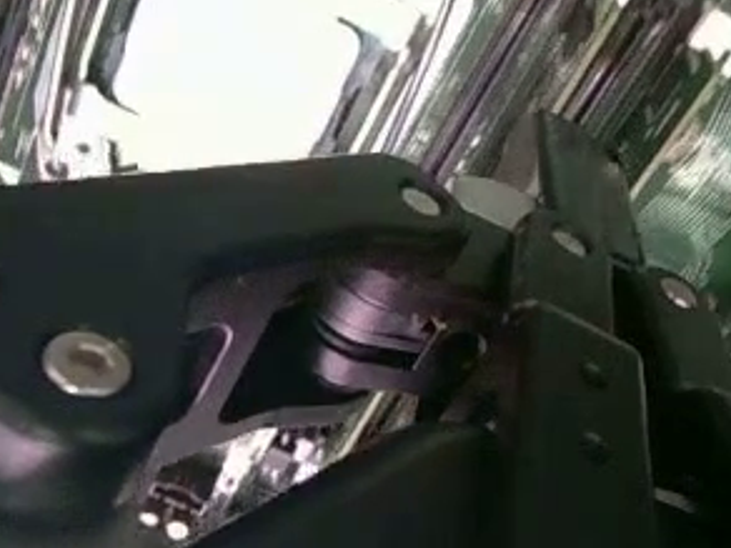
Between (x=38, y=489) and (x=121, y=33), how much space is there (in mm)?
154

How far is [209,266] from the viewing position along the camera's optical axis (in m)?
0.09

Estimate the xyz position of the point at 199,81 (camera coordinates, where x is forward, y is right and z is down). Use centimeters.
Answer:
(21.1, -3.4, -4.0)

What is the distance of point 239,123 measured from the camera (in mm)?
215

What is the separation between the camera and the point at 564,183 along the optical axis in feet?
0.48

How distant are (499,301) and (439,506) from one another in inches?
1.59

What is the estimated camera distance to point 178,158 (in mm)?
224

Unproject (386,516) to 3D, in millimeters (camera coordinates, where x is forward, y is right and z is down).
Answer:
(78, 2, 19)

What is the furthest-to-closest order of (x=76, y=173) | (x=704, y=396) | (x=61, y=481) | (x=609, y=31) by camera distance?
(x=76, y=173), (x=609, y=31), (x=704, y=396), (x=61, y=481)

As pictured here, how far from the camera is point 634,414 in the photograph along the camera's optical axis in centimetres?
9.3

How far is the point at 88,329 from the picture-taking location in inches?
3.13

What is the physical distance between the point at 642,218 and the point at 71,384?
0.549 feet

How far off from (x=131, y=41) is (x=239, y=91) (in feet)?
0.08

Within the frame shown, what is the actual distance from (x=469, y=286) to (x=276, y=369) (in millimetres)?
25

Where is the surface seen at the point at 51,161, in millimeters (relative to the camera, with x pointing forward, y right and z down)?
(236, -71, -26)

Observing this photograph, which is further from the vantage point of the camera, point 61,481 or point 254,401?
point 254,401

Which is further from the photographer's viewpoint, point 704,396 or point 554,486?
point 704,396

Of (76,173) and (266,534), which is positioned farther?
(76,173)

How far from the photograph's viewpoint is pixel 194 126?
8.54 inches

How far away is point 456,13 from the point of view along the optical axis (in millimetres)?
199

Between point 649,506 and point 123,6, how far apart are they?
16.2cm

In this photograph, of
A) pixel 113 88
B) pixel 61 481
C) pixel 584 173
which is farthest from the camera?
pixel 113 88

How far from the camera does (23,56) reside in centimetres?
22.3
